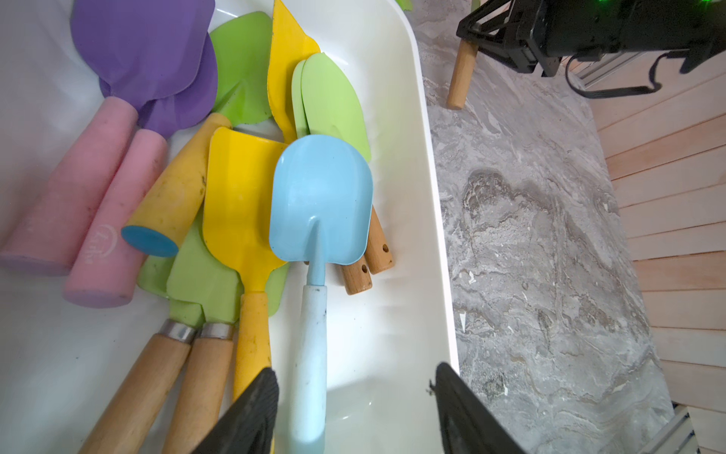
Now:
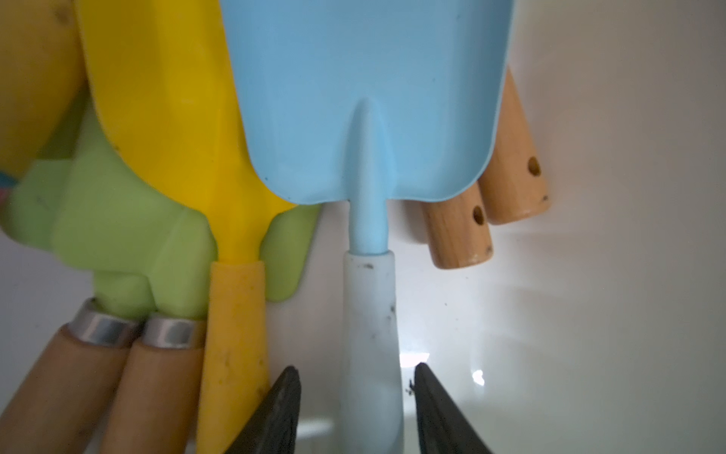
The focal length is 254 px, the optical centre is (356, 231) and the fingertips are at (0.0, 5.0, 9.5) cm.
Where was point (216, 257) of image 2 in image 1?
[243, 292]
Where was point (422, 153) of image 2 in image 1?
[339, 243]
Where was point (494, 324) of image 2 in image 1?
[377, 327]
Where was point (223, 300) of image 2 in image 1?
[250, 311]
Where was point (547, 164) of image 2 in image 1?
[391, 247]
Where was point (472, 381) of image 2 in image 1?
[370, 362]
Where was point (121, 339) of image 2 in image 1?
[188, 337]
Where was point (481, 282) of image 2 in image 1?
[371, 306]
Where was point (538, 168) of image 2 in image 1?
[387, 249]
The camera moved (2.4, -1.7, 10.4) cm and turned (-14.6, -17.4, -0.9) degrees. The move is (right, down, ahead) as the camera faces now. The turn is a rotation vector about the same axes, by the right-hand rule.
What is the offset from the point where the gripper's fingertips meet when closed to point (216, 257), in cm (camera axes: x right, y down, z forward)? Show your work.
In image 1: (243, 292)
Lens distortion: small
Without the rotation = (243, 292) rotated by (14.6, 17.4, 0.9) degrees = (328, 223)
Parallax in x = 328 - 216 = 112 px
Pixels from centre = 328 - 356 = -28 px
Depth = (focal length * move right - pixels from centre * move ahead) / parallax = (254 * 2.4 - (-28) * 10.4) / 112 = (609.6 - (-291.2)) / 112 = 900.8 / 112 = 8.0 cm
Right of the camera = (x - centre x) * depth / focal length = (216 - 356) * 8.0 / 254 = -4.4 cm
Down from the camera = (y - centre y) * depth / focal length = (257 - 231) * 8.0 / 254 = 0.8 cm
From the fingertips = (right, down, depth) - fingertips = (-4.4, 0.8, 8.0) - (0.0, 5.0, 9.5) = (-4.4, -4.2, -1.5) cm
Between the fingers? no
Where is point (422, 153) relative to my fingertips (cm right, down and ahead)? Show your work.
In image 1: (339, 243)
Lens distortion: small, but non-square pixels can throw off triangulation
Depth ≈ 7.7 cm
Right of the camera ≈ 2.0 cm
Down from the camera ≈ -2.2 cm
From the fingertips = (right, down, depth) - fingertips = (2.0, -2.2, 7.7) - (0.0, 5.0, 9.5) = (2.0, -7.2, -1.8) cm
Between the fingers? no
